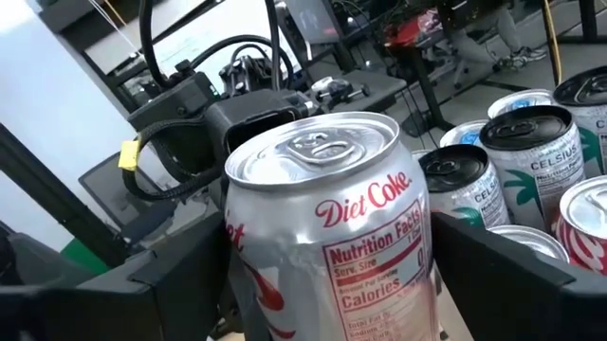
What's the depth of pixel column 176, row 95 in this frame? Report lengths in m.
0.238
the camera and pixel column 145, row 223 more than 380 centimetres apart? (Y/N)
N
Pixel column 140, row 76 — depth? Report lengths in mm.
3161
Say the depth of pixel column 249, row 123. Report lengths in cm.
18.0
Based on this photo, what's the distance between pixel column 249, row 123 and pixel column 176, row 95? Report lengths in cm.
9.5
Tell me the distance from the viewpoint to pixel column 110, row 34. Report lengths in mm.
2938
